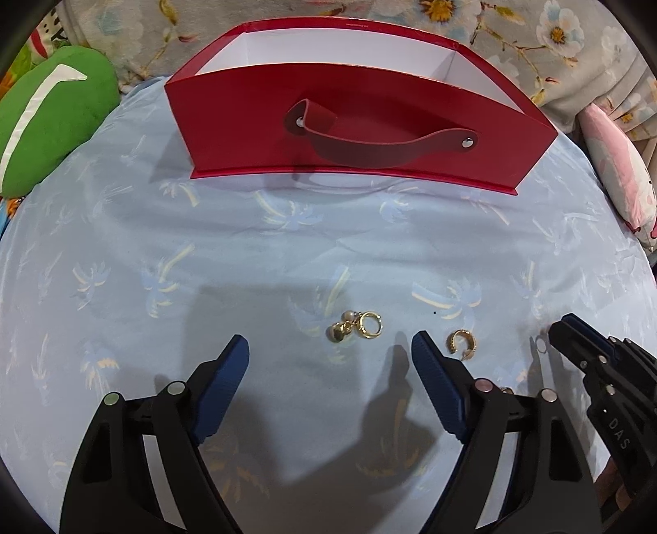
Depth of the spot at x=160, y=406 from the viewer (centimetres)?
Around 5.8 cm
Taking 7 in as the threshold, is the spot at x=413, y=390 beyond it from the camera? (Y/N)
N
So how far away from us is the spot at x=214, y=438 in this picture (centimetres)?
Around 9.5 cm
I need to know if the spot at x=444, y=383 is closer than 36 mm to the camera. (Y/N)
N
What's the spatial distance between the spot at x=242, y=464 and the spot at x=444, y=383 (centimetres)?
Around 10.0 cm
